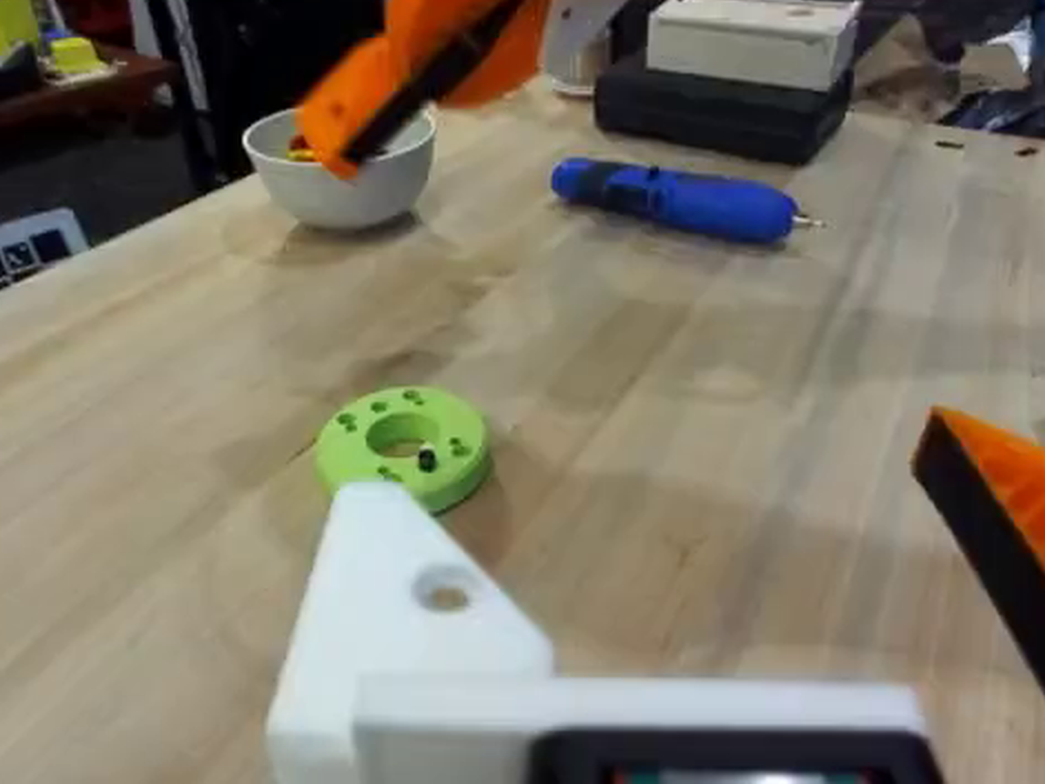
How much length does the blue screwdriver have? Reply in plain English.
Probably 20.7cm.
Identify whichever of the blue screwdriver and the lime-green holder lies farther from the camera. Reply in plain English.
The blue screwdriver, I'd say.
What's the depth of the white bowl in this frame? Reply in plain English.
The depth is 61.3cm.
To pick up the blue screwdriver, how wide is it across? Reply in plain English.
I'd put it at 4.5cm.
